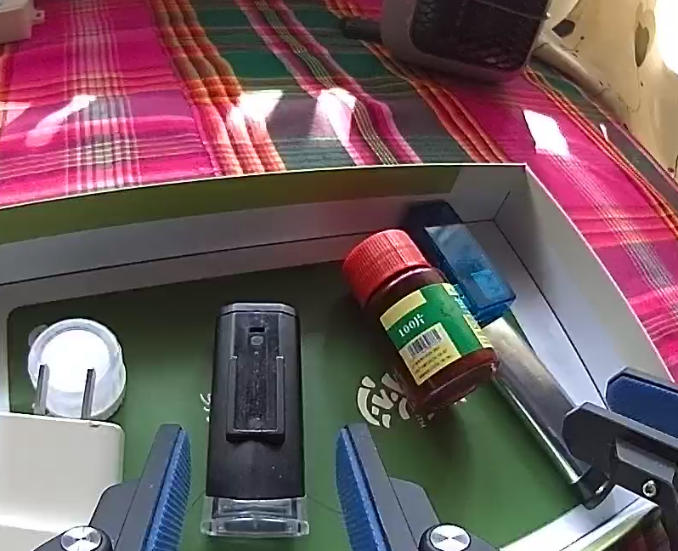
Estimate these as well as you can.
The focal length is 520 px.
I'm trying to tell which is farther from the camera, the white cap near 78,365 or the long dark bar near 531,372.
the long dark bar
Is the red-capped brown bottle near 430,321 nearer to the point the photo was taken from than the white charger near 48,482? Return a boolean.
false
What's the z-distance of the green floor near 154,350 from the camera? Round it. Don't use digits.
sixteen centimetres
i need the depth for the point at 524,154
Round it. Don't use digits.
thirty-one centimetres
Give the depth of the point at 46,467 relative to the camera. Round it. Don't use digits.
ten centimetres
